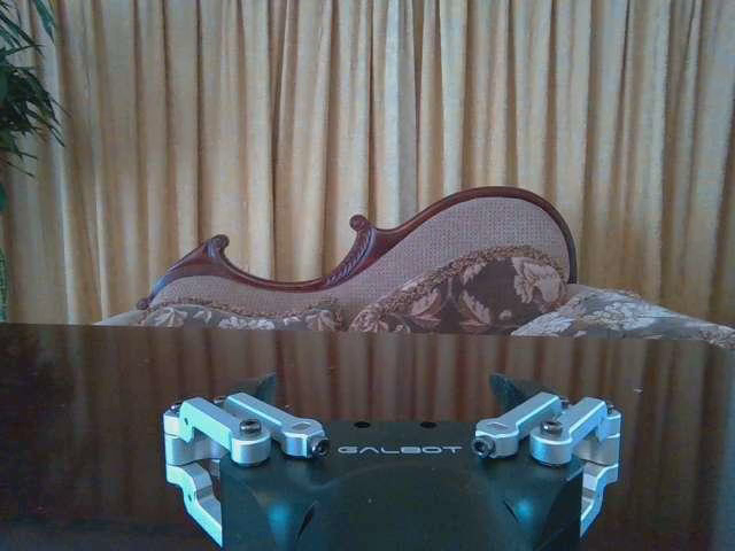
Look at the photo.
What's the straight distance from the surface at 440,265 over to the surface at 159,245?
A. 338 cm B. 158 cm
B
The surface at 662,296 to the surface at 624,36, how far?
A. 87 cm B. 125 cm
B
what is distance of the surface at 37,25 to the camera
A. 220 cm B. 342 cm C. 142 cm
A
Tell me which of the surface at 662,296 and the surface at 440,265 sits nearer to the lens.
A. the surface at 662,296 B. the surface at 440,265
B
Distance from the surface at 643,206 to the surface at 37,25?
A. 309 cm B. 470 cm
A
How far does the surface at 643,206 lie from the point of view of this shot?
A. 944 cm B. 449 cm C. 214 cm
C
How much distance separates the camera from the surface at 159,245?
A. 108 cm B. 235 cm
B
I want to know how far the surface at 624,36 is from the camera.
A. 54 cm B. 106 cm C. 208 cm
C
